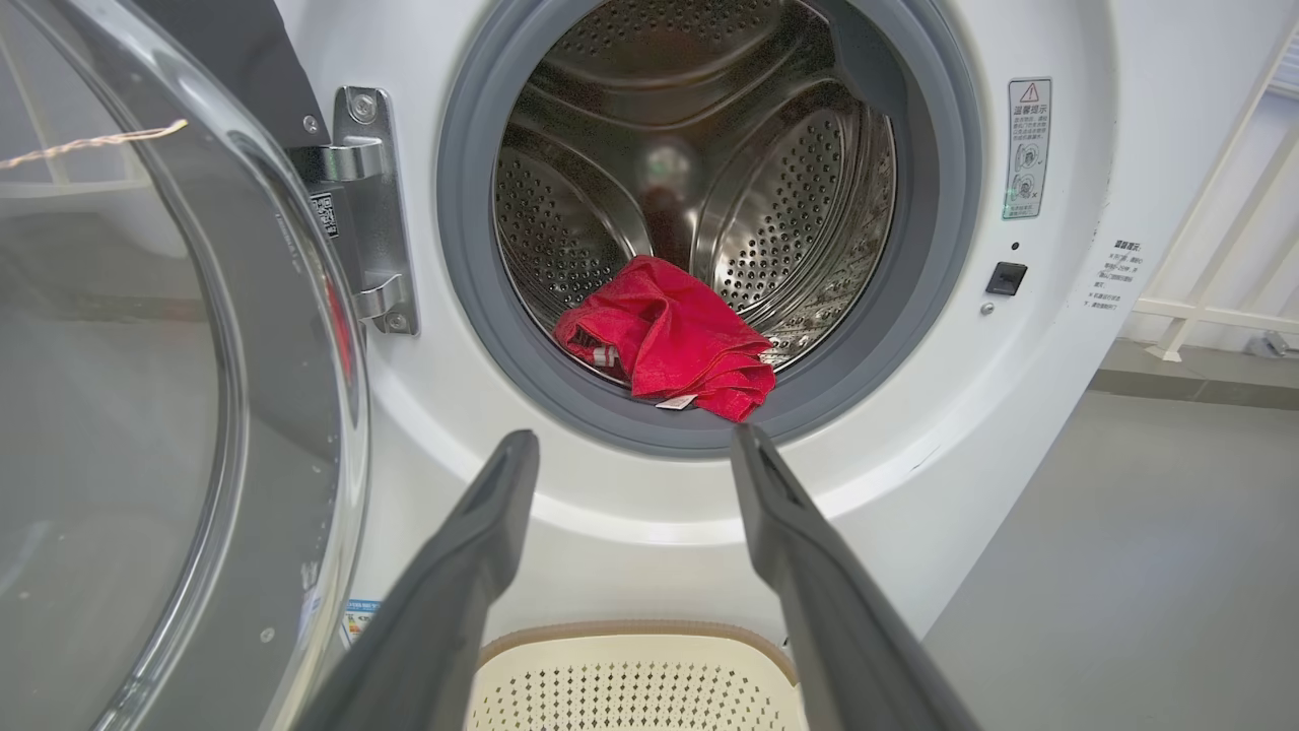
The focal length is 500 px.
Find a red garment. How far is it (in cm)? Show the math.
Pixel: (687, 346)
Endpoints: (597, 290), (761, 403)
Size in the image = √((761 - 597)² + (403 - 290)²) = 199 px
Physical size ≈ 17.8 cm
Distance from the camera = focal length · physical size / size in the image = 500 · 17.8 / 199 = 44.7 cm
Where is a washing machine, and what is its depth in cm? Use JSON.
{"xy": [331, 184], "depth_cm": 24.6}
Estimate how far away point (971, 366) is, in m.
0.36
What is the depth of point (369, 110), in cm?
26.1
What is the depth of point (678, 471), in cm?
39.8
